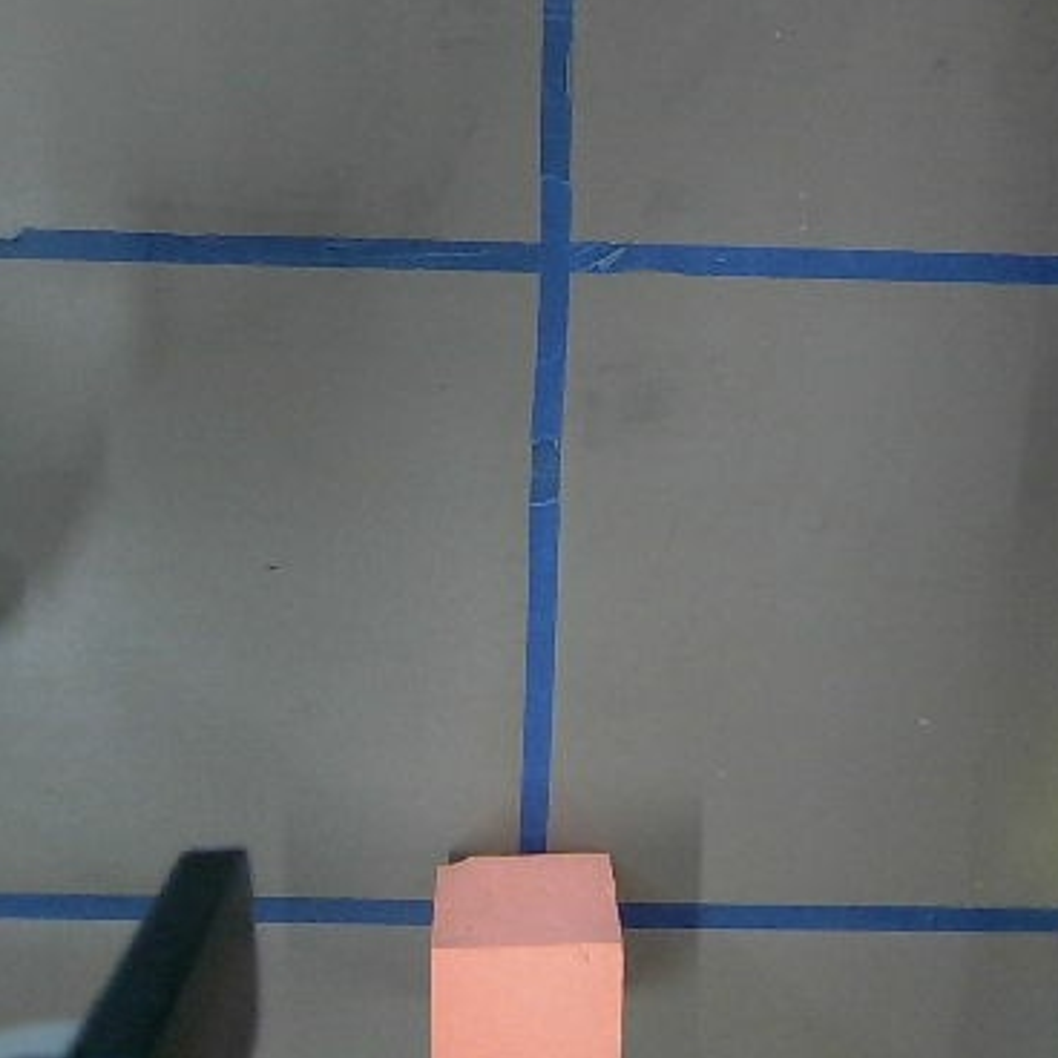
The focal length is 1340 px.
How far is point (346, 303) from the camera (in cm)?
44.5
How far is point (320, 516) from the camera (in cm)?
45.7
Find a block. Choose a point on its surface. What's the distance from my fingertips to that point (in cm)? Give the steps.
Where the fingertips would meet: at (650, 872), depth ≈ 16.0 cm
Block: at (524, 924), depth ≈ 43.9 cm
Forward = object depth − fingertip depth = 43.9 − 16.0 = 27.9 cm
Right of the fingertips ≈ -2.1 cm
Down from the fingertips ≈ 11.8 cm
Distance = √(forward² + right² + down²) = √(27.9² + (-2.1)² + 11.8²) = 30.4 cm
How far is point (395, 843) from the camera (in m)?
0.480
